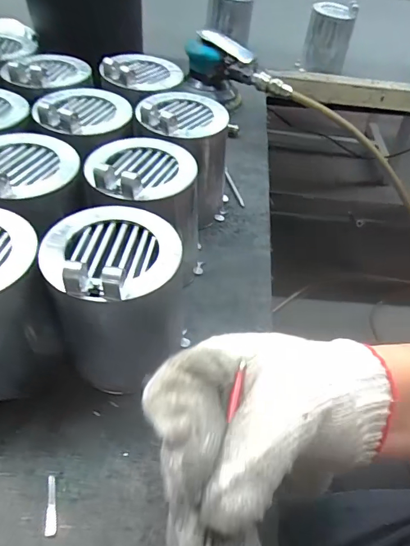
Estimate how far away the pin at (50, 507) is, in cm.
26.9
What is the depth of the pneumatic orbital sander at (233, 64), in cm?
62.2
